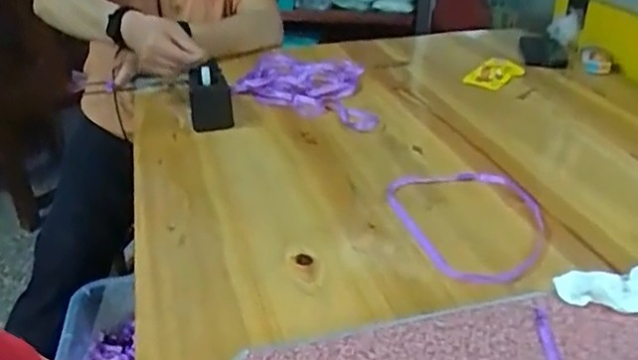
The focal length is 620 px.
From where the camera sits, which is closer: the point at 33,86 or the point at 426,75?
the point at 426,75

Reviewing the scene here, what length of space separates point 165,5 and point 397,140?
701 millimetres

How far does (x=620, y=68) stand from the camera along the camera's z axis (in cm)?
106.7

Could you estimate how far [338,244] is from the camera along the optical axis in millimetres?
675

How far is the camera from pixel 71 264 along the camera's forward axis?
1.37 metres

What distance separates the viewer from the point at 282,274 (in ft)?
2.08

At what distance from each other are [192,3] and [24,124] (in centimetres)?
84.9

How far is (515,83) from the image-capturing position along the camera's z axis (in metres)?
1.07

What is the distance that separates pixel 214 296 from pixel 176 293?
0.129 ft

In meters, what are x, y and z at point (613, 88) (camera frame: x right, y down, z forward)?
(0.490, -0.153, 1.026)

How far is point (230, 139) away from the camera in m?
0.91

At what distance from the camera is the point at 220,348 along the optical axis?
1.795ft

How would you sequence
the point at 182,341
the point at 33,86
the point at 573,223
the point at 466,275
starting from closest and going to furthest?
the point at 182,341 → the point at 466,275 → the point at 573,223 → the point at 33,86

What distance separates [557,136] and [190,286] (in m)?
0.59

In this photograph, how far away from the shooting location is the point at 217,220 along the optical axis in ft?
2.42

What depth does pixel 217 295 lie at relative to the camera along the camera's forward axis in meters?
0.61

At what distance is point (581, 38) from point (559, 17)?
0.06 meters

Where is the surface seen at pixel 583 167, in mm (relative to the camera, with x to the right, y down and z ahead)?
(372, -17, 867)

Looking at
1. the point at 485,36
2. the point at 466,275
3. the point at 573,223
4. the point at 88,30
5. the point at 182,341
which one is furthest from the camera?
the point at 485,36

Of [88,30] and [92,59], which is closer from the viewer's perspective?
[88,30]

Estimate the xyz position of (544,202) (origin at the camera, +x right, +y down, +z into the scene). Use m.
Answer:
(0.268, 0.027, 0.735)

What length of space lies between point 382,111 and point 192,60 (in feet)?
1.04

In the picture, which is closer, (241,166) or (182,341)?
(182,341)
